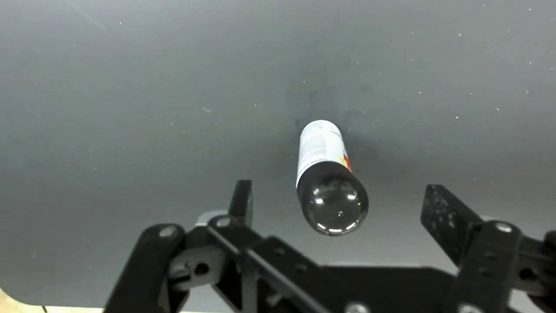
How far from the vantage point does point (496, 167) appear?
409 millimetres

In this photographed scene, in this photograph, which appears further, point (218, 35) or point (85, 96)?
point (85, 96)

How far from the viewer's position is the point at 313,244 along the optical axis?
1.580 ft

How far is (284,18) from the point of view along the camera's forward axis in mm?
363

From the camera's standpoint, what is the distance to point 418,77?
374 millimetres

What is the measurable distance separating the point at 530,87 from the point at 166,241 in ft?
1.426

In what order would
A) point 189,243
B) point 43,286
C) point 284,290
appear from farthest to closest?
point 43,286 → point 189,243 → point 284,290

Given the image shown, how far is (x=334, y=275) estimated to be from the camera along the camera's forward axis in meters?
0.087

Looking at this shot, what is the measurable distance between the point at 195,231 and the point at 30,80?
440 millimetres

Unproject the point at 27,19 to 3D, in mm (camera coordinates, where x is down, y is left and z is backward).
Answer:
(-168, 307, -388)

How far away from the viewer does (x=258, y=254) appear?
90mm

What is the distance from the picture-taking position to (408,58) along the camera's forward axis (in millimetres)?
368

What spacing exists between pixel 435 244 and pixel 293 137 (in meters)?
0.261

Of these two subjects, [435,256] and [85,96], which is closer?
[85,96]

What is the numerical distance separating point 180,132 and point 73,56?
0.522 feet

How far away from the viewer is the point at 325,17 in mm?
359

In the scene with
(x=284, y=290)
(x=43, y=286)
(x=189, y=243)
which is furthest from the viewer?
(x=43, y=286)

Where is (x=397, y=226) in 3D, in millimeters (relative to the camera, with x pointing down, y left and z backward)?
(98, -168, -456)

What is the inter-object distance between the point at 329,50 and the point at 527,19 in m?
0.211

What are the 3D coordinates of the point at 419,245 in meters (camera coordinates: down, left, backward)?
(0.128, -0.204, -0.466)

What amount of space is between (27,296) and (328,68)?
0.661 metres

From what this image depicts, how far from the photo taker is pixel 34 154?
461 mm

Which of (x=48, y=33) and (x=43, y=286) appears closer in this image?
(x=48, y=33)
